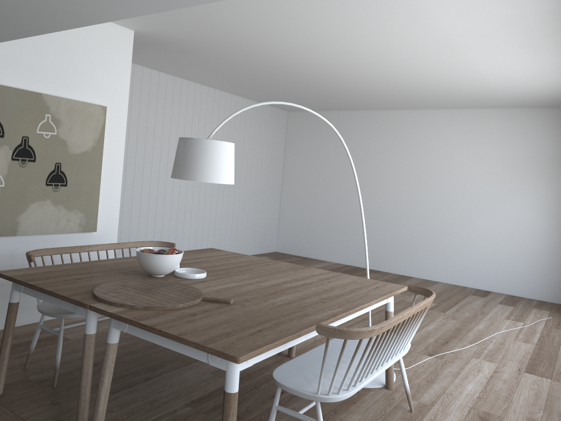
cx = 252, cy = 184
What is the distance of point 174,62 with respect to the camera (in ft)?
20.4

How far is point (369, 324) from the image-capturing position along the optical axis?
3.81 metres

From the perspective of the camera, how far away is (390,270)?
8.41 meters

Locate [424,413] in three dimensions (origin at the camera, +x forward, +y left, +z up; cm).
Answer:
(317, -113, -150)

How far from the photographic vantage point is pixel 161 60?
6.16 meters

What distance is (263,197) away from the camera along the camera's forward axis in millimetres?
9275

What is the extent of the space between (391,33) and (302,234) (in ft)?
18.4

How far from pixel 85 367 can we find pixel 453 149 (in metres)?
6.97

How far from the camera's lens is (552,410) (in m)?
3.38

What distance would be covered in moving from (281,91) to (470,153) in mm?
3187

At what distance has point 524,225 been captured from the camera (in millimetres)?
7265

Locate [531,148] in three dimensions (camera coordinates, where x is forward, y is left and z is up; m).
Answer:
(7.25, -4.18, 0.53)

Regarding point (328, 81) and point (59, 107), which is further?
point (328, 81)

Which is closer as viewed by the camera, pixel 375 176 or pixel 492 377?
pixel 492 377

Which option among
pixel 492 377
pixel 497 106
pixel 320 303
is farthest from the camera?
pixel 497 106

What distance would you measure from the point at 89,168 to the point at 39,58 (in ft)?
3.48

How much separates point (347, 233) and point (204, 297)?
6569 mm

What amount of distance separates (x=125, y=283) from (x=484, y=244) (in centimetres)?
645

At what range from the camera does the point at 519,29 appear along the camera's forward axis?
3996mm

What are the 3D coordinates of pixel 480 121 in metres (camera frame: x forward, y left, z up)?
(7.67, -3.61, 1.00)

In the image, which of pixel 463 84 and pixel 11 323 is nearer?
pixel 11 323

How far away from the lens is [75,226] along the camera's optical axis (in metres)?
4.50

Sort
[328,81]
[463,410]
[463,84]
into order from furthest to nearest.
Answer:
[328,81] > [463,84] > [463,410]
